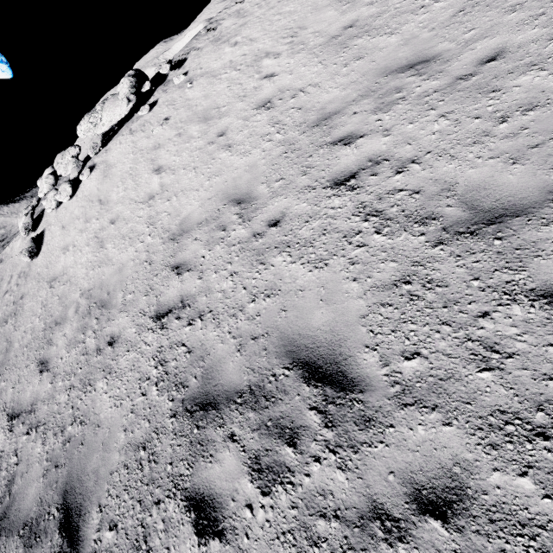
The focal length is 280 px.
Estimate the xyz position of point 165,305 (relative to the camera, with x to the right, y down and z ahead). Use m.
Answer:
(-2.17, 0.57, 5.41)

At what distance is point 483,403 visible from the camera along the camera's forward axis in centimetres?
223

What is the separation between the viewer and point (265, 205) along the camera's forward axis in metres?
5.39

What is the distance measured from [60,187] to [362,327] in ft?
40.5

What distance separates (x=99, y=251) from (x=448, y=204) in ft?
27.9

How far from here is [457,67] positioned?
4.51 meters

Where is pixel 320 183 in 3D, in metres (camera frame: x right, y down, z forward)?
(0.78, -1.63, 4.84)

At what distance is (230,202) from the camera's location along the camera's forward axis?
6.14m

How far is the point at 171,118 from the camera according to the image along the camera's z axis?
9.37 meters

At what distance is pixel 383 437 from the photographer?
97.0 inches

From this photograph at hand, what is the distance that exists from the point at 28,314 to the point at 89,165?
5.97 meters

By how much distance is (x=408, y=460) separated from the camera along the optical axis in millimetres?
2287

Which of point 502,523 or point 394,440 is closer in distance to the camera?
point 502,523

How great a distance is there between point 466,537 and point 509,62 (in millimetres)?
5695

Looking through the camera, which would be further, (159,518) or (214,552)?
(159,518)

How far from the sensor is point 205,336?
448 centimetres

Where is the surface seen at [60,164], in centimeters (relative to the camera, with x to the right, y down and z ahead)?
(-911, -473, 1169)

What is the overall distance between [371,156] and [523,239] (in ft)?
8.35

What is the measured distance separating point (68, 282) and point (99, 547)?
6.89 meters

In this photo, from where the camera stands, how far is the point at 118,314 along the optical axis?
20.0 feet

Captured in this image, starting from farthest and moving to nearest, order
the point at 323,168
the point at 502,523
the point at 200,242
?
1. the point at 200,242
2. the point at 323,168
3. the point at 502,523

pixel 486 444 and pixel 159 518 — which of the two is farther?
pixel 159 518

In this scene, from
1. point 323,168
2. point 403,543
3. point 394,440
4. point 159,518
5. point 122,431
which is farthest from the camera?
point 323,168
